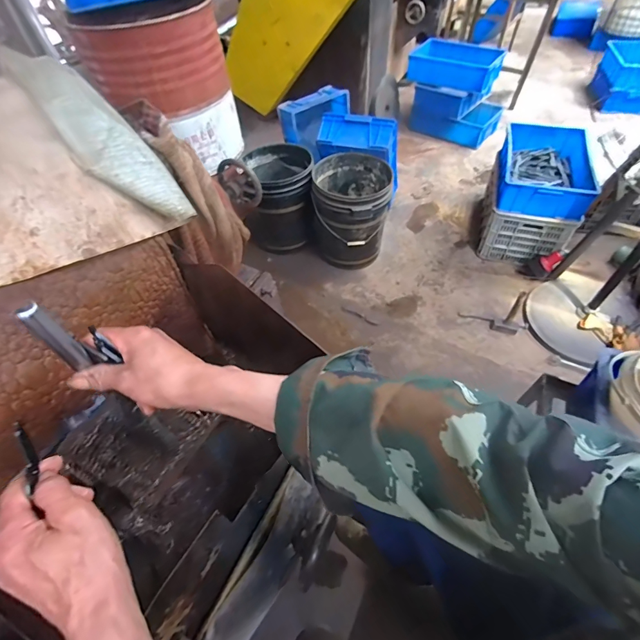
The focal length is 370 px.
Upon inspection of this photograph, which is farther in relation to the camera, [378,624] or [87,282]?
[378,624]

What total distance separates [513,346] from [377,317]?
1.905ft

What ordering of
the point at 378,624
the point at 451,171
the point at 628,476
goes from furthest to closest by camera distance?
the point at 451,171 > the point at 378,624 > the point at 628,476

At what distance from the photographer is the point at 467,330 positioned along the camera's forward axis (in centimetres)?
165.1

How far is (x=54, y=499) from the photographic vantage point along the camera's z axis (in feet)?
0.951

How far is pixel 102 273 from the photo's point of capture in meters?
0.483

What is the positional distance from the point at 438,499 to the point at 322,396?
118 millimetres

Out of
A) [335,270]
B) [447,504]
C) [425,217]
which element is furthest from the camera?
[425,217]

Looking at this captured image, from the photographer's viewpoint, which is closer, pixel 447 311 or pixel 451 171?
pixel 447 311

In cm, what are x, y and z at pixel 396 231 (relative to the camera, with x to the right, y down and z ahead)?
(43.5, -50.5, 212.2)

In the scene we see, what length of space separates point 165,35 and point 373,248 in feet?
3.861

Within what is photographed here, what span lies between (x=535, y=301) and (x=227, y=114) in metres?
1.716

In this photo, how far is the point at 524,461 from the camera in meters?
0.227

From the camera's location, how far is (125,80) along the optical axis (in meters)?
1.455

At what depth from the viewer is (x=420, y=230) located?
7.020 feet

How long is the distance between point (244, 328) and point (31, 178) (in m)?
0.329

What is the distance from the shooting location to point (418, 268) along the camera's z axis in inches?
74.39

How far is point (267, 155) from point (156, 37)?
662 millimetres

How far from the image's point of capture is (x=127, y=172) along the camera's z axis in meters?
0.486

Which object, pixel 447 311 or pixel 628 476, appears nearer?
pixel 628 476

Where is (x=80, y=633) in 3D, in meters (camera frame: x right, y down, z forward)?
(-0.160, 0.210, 0.249)

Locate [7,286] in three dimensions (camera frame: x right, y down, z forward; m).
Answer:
(-0.334, -0.035, 0.398)

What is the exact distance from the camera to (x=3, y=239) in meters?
0.400
